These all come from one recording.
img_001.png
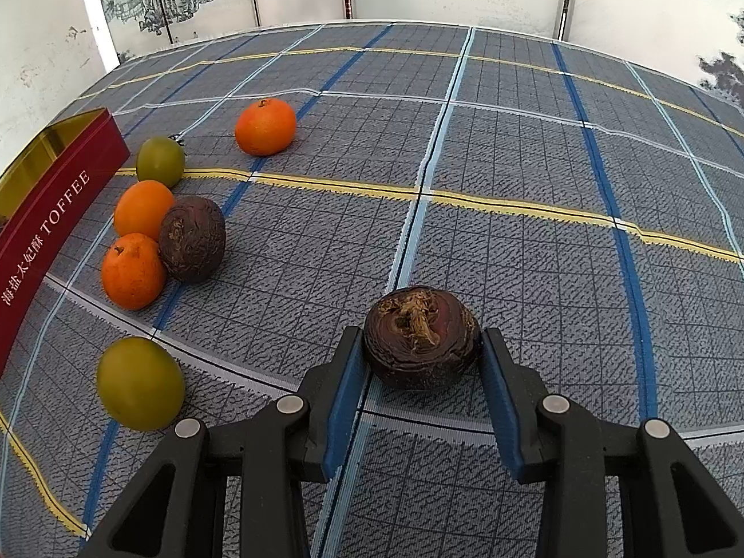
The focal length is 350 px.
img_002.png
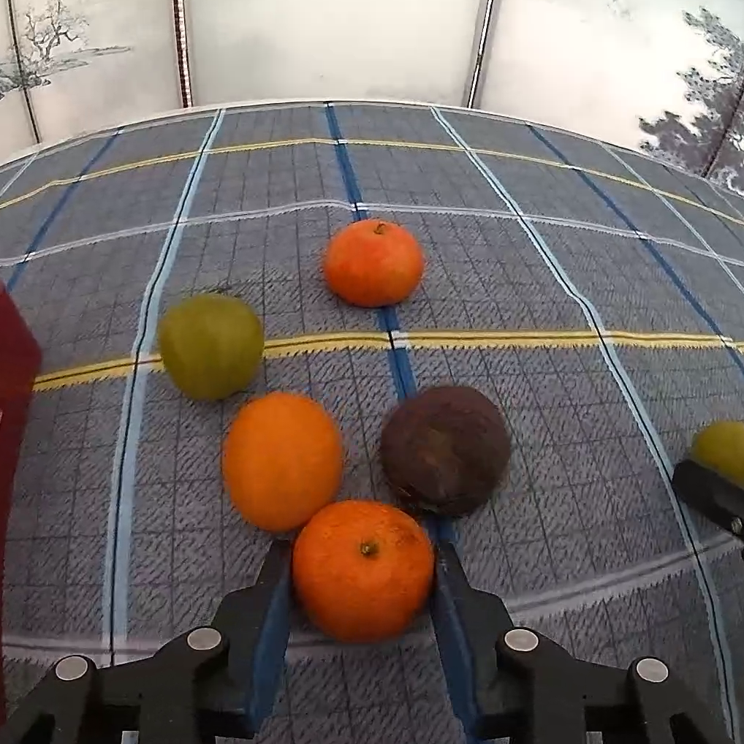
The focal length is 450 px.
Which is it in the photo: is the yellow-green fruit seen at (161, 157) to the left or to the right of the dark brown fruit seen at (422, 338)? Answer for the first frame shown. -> left
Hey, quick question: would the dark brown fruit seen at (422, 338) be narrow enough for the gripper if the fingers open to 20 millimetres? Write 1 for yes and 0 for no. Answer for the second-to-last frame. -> 0
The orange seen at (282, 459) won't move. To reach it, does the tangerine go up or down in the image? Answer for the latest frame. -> down
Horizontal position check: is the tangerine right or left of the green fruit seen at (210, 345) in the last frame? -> right
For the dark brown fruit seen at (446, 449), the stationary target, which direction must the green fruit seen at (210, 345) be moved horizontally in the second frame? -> right
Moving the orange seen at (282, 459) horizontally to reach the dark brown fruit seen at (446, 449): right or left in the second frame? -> right
